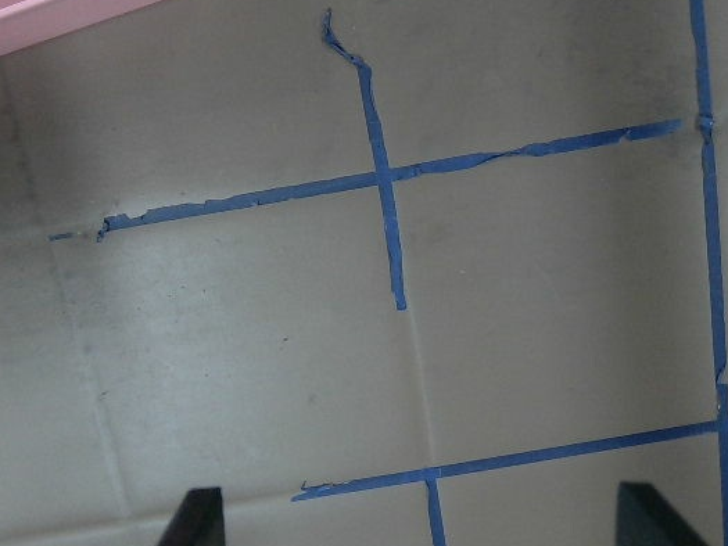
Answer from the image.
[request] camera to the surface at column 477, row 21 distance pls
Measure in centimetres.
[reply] 45.0cm
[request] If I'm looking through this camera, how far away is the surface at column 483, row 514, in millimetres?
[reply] 525mm
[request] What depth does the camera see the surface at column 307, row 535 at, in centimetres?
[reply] 52.8cm
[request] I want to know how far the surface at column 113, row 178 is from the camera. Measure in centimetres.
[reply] 47.1cm
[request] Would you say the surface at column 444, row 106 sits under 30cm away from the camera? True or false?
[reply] False
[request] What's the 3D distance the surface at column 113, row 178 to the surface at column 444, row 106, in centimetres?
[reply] 24.6cm
